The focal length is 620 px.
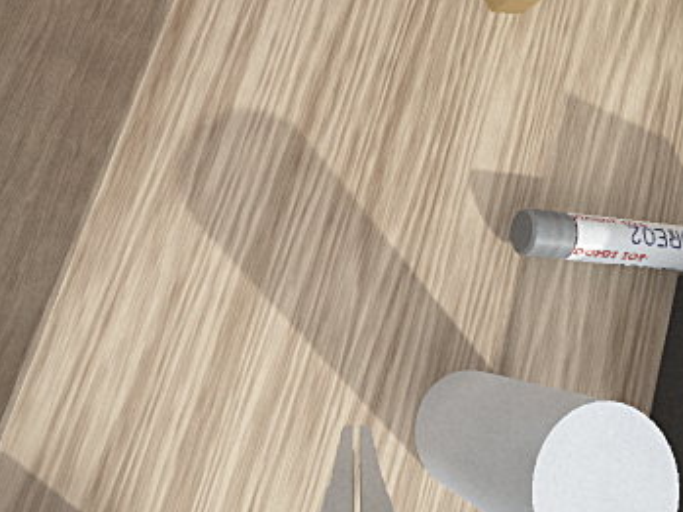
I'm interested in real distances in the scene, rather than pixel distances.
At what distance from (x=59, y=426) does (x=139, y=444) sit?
0.019 meters

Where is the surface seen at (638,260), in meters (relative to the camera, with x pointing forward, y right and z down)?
(0.187, 0.089, 0.001)

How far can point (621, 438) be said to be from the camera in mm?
126

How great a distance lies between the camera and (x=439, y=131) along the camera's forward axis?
18.5cm

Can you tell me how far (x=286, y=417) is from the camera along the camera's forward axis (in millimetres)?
167

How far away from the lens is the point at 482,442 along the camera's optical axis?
14.0cm

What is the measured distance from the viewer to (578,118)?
0.651ft

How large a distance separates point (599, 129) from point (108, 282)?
157 millimetres

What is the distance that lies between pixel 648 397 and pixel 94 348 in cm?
16.4

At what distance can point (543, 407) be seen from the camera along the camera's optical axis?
13.1 centimetres

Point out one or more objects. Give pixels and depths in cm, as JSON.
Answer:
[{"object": "marker", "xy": [660, 245], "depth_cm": 18.6}, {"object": "cylinder", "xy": [554, 469], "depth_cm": 12.2}]

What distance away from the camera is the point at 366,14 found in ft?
0.594

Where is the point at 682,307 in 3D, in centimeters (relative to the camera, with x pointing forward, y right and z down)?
(19.8, 10.8, 1.6)

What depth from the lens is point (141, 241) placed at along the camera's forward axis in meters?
0.160

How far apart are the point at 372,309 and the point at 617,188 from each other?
3.64 inches
